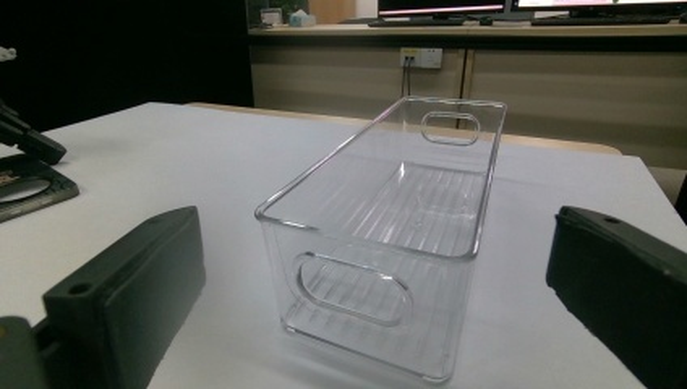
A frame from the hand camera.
nearer of the surface at 567,85 and the surface at 433,183 = The surface at 433,183.
nearer of the surface at 349,153 and the surface at 470,253 = The surface at 470,253.
nearer of the surface at 478,230 and the surface at 494,234 = The surface at 478,230.
camera depth of the surface at 451,232 = 27.5 cm.
